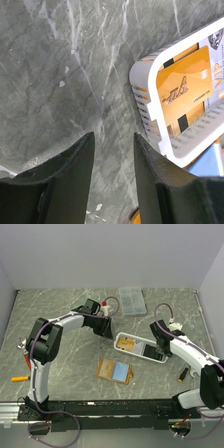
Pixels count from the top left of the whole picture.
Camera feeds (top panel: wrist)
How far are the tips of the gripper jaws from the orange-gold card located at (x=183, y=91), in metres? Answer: 0.086 m
